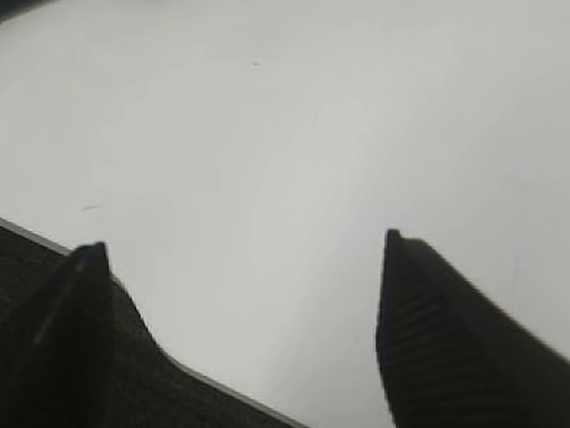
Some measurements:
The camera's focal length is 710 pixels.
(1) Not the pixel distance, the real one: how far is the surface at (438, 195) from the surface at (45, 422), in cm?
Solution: Just about 29.1 cm.
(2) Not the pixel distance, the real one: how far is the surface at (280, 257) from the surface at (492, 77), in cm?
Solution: Just about 15.7 cm.
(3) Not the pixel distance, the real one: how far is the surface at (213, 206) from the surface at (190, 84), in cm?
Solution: Just about 7.7 cm.
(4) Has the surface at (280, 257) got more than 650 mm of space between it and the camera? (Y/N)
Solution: N
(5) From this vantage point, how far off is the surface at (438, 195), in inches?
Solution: I'd say 14.0 in.
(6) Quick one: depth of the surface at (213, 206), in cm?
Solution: The depth is 35.3 cm.
